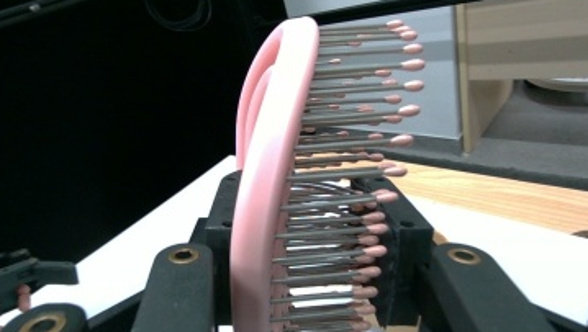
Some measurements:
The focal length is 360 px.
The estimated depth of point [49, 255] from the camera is 1.157m.
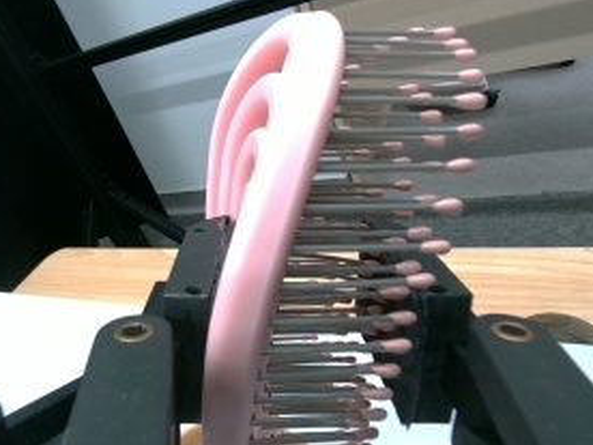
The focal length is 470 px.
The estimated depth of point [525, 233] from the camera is 1.235m.
